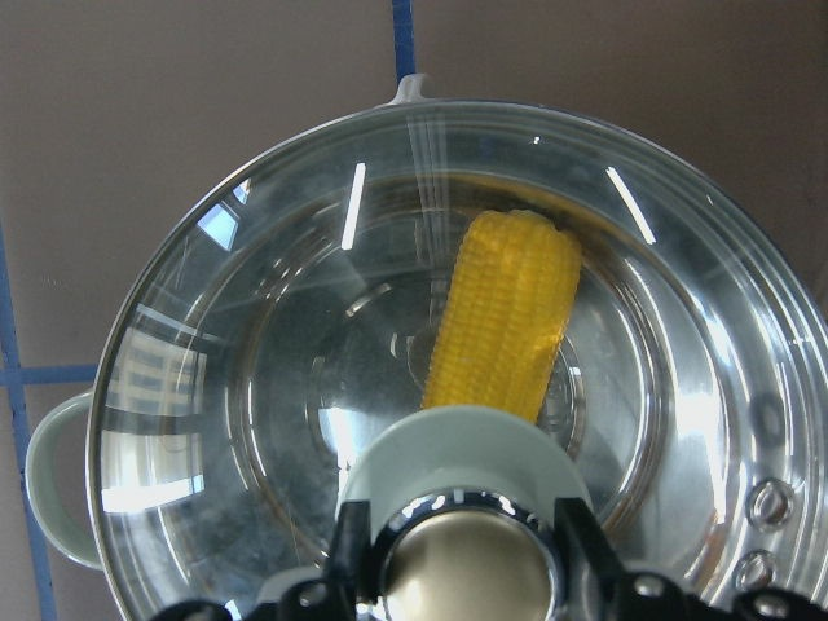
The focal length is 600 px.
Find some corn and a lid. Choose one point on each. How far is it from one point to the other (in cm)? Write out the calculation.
Corn: pixel (519, 265), depth ~ 23.0 cm
Lid: pixel (272, 342), depth ~ 25.8 cm
Gap across the image ~ 10.7 cm
Depth gap = 25.8 - 23.0 = 2.8 cm
Straight-line distance = sqrt(gap across the image**2 + depth gap**2) = sqrt(10.7**2 + 2.8**2) = 11.1 cm
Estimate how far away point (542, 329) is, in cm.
23.4
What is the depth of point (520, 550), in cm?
13.1
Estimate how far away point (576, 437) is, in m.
0.295
